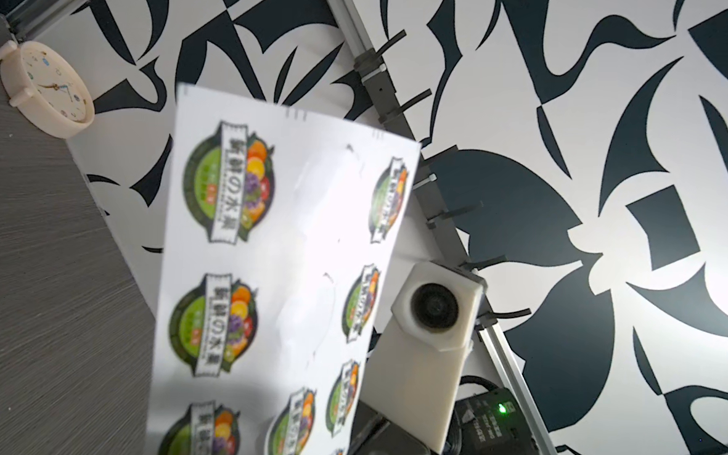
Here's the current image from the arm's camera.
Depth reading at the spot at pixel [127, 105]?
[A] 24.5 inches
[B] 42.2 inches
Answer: A
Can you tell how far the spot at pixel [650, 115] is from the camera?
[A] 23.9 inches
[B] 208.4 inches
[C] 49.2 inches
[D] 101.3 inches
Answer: A
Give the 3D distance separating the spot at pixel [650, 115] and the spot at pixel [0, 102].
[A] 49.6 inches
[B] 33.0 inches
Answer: B
